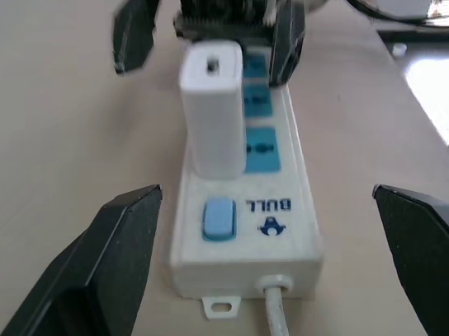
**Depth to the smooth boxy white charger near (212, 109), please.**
120 millimetres.

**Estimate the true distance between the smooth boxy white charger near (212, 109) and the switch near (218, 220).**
42 millimetres.

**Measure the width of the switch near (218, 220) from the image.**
13 millimetres.

